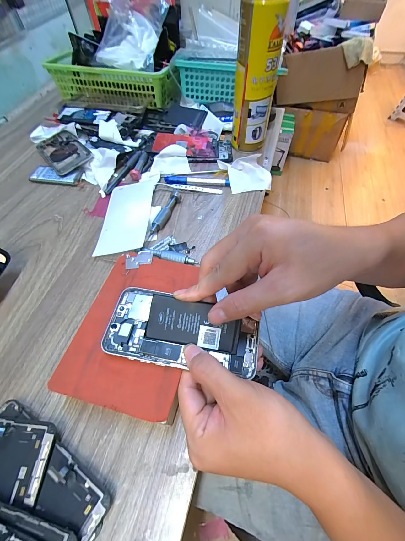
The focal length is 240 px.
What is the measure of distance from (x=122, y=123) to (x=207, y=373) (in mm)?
495

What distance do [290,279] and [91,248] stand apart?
291 millimetres

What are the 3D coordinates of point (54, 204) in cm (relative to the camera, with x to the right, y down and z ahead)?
(-24.5, -10.7, 40.9)

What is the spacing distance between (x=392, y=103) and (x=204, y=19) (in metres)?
2.180

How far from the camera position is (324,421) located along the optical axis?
0.325 meters

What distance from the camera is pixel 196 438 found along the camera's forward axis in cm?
17.8

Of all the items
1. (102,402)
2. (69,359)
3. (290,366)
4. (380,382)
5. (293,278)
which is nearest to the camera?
(293,278)

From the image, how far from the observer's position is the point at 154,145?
1.560 ft

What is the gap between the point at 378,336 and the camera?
1.061 ft

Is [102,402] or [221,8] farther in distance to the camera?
[221,8]

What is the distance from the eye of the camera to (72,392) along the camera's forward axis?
0.210 metres

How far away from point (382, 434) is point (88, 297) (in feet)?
1.181

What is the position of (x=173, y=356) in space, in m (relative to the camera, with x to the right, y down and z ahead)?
(-0.027, 0.080, 0.220)

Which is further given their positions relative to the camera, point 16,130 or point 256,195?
point 16,130

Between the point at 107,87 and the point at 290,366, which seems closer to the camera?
the point at 290,366

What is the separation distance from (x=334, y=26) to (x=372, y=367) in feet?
5.680

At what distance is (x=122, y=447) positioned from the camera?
218mm

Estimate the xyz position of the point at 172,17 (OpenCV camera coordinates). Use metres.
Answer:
(-0.069, -0.585, 0.589)

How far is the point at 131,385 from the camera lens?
0.695 ft

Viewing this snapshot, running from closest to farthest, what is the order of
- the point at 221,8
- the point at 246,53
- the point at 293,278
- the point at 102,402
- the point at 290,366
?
the point at 293,278 → the point at 102,402 → the point at 246,53 → the point at 290,366 → the point at 221,8

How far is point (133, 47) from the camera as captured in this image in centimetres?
53.4

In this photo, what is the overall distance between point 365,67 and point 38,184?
162.9 centimetres

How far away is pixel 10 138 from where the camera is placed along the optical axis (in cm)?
52.9
